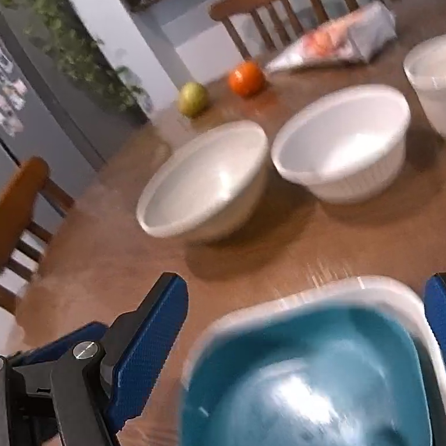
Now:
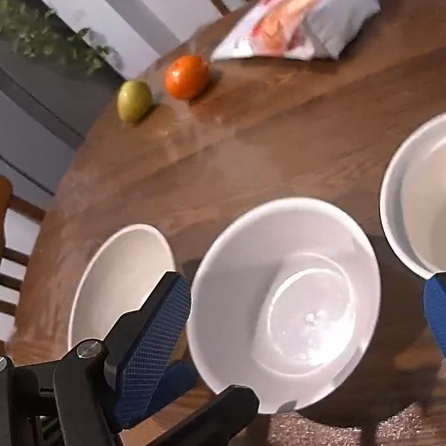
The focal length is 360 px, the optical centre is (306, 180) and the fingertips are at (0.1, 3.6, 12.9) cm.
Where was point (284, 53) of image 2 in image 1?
[329, 55]
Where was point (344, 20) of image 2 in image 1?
[373, 35]
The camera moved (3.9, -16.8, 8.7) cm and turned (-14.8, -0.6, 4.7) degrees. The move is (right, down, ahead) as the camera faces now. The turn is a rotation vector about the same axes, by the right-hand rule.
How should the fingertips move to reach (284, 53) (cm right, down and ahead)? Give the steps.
Same point in image 1: (329, 55)
Lens distortion: small
Without the rotation = (329, 55) rotated by (14.8, 0.6, -4.7) degrees = (320, -64)
Disparity in y = -64 − 53 = -117 px
Pixels from centre = -64 − 180 = -244 px
Depth = (focal length × move down − pixels from centre × move ahead) / disparity = (360 × (-16.8) − (-244) × 8.7) / (-117) = (-6048 − (-2122.8)) / (-117) = -3925.2 / (-117) = 33.5 cm
Right of the camera ≈ -2.2 cm
Down from the camera ≈ -12.4 cm
From the fingertips = (right, down, depth) − fingertips = (-2.2, -12.4, 33.5) − (0.1, 3.6, 12.9) = (-2.3, -16.0, 20.6) cm
Would closing now pinch that exact spot? no
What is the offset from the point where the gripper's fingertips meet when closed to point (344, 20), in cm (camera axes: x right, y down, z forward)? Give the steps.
Same point in image 1: (373, 35)
Lens distortion: significant, but it mostly cancels in the depth
Without the rotation = (373, 35) rotated by (14.8, 0.6, -4.7) degrees = (370, -96)
Disparity in y = -96 − 20 = -116 px
Pixels from centre = -96 − 180 = -276 px
Depth = (focal length × move down − pixels from centre × move ahead) / disparity = (360 × (-16.8) − (-276) × 8.7) / (-116) = (-6048 − (-2401.2)) / (-116) = -3646.8 / (-116) = 31.4 cm
Right of the camera ≈ 3.6 cm
Down from the camera ≈ -15.1 cm
From the fingertips = (right, down, depth) − fingertips = (3.6, -15.1, 31.4) − (0.1, 3.6, 12.9) = (3.5, -18.7, 18.5) cm
Would closing now pinch that exact spot? no
